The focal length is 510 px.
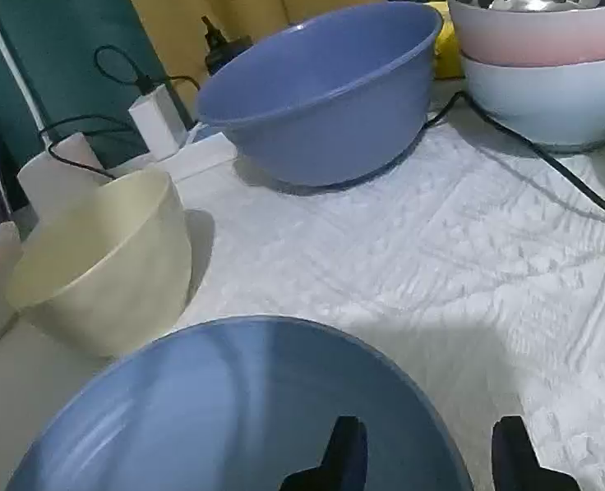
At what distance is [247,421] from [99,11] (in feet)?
1.594

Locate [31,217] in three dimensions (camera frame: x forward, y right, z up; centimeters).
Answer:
(54.2, -32.7, 3.9)

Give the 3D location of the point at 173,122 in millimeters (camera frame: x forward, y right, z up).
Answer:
(447, -122, 112)

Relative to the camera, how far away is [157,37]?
469 millimetres

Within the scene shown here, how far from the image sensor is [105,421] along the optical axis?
0.658 ft

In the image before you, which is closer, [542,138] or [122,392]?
[122,392]

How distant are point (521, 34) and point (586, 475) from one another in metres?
0.197

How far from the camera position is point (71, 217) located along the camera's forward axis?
317mm

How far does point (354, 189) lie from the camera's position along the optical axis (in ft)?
1.061

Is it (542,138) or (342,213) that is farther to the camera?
(342,213)

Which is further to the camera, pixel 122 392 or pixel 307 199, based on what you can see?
pixel 307 199

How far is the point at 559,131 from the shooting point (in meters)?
0.240

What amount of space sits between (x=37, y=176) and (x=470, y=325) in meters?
0.462

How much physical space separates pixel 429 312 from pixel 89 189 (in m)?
0.408

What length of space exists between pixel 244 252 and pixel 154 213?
0.258ft

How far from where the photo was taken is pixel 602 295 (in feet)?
0.584

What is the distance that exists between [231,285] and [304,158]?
8.4 cm

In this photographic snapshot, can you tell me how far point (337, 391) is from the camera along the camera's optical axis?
0.169m

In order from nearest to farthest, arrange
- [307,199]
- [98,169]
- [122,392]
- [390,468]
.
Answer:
1. [390,468]
2. [122,392]
3. [307,199]
4. [98,169]

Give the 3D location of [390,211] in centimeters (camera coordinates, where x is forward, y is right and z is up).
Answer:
(28.7, 5.0, 2.0)

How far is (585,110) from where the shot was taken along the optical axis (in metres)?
0.223

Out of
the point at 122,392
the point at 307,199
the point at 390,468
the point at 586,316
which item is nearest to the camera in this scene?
the point at 390,468

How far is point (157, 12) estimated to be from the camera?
0.442m
